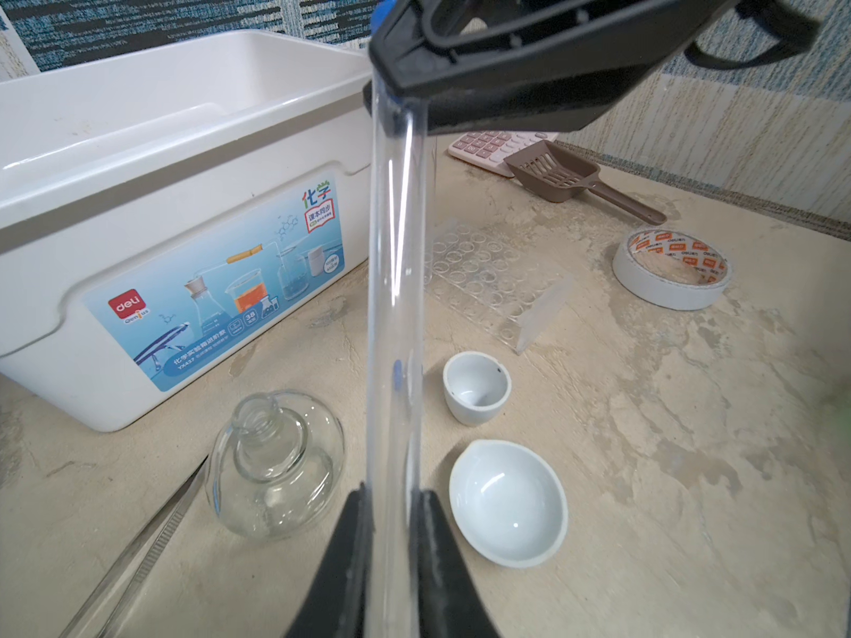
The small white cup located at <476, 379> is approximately 0.048 metres in width.
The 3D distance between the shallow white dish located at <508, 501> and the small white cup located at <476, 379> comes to 0.077 metres.
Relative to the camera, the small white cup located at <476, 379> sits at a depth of 0.262 metres.
